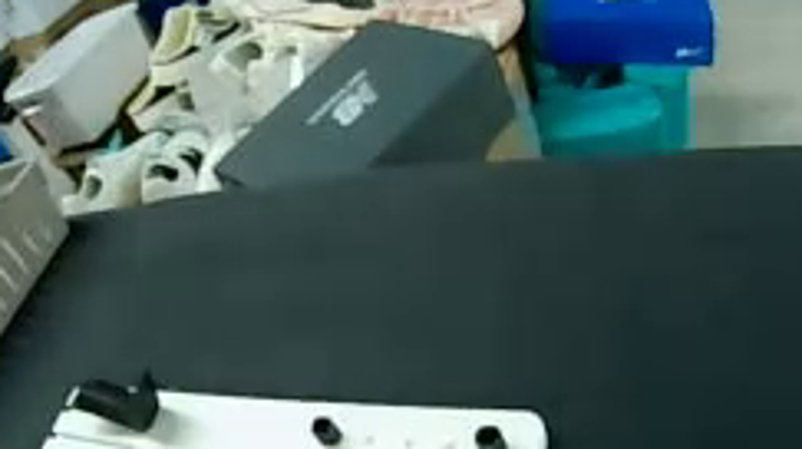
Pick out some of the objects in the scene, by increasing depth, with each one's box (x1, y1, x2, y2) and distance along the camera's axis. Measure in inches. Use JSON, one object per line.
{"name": "dark gray shoebox", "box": [218, 23, 515, 188], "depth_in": 30.9}
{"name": "white shoe", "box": [142, 129, 211, 205], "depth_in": 38.4}
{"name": "white shoe", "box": [59, 139, 158, 218], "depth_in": 40.3}

